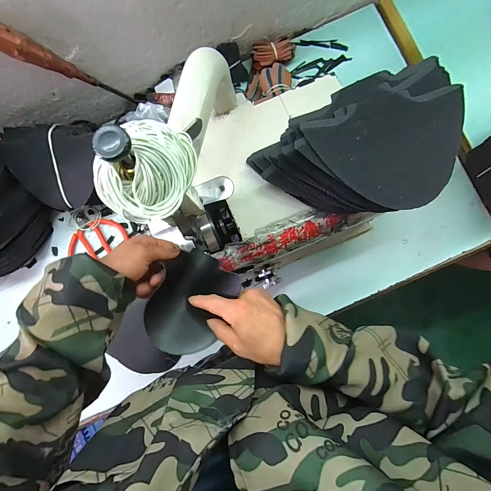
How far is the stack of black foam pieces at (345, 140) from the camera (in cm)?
34.1
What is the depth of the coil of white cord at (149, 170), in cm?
21.2
